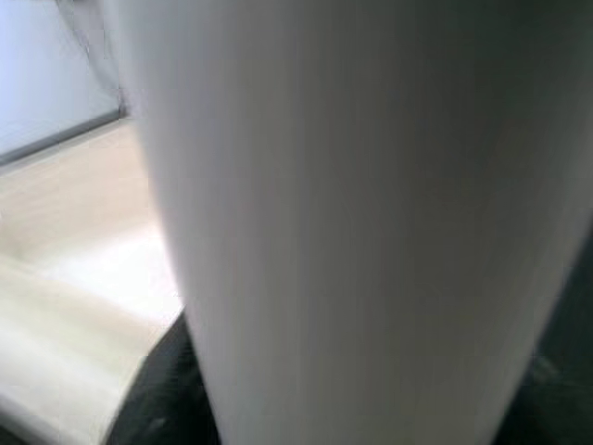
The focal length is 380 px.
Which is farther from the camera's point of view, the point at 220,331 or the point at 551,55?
the point at 220,331

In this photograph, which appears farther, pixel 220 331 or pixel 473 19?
pixel 220 331

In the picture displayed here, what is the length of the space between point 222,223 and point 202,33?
0.02m

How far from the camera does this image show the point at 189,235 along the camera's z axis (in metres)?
0.06

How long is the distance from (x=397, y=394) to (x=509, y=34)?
4.9 cm

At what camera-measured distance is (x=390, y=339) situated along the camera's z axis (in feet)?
0.17

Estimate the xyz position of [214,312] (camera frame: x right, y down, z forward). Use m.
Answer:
(-0.013, 0.015, 0.058)

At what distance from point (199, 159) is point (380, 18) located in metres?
0.03

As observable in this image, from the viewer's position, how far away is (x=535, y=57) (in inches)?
1.49

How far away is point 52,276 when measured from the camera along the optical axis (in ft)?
0.82

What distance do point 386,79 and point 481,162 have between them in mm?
14

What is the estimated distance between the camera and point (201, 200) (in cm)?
5.0

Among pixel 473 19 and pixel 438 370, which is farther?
pixel 438 370

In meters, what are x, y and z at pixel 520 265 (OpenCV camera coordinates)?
(0.031, 0.006, 0.051)

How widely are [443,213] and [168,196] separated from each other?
38mm

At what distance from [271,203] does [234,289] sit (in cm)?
1.6

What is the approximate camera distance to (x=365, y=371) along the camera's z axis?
2.13 inches

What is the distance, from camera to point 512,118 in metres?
0.04

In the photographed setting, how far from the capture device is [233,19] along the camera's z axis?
0.04 m

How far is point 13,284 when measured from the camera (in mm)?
224

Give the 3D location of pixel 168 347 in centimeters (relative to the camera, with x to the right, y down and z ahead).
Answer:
(-2.2, 2.2, 6.5)
